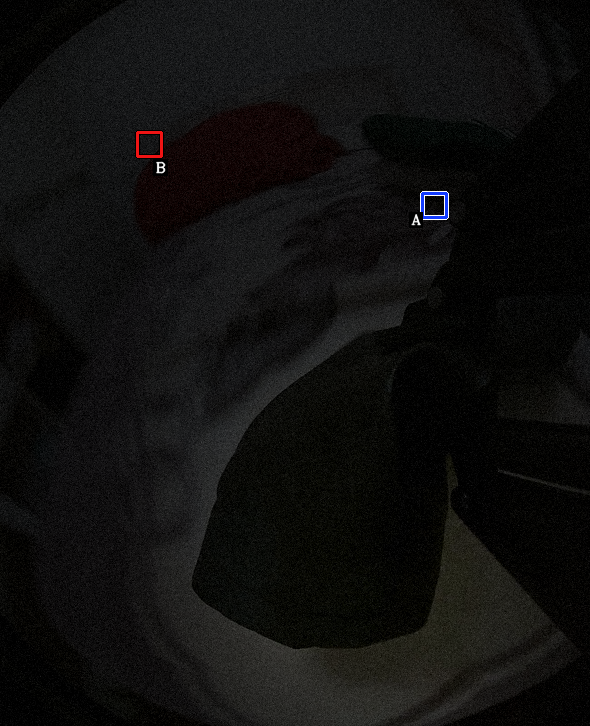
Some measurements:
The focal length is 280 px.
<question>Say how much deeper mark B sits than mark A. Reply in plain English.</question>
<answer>Behind mark A, at a greater camera distance, sits mark B, by 705 millimetres.</answer>
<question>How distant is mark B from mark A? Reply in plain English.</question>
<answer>Mark A and mark B sit about 1838 millimetres from each other.</answer>
